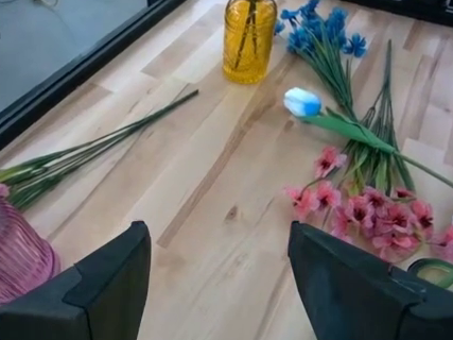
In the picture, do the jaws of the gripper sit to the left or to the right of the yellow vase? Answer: left
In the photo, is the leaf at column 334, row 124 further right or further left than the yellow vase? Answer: right
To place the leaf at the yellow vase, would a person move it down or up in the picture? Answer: up
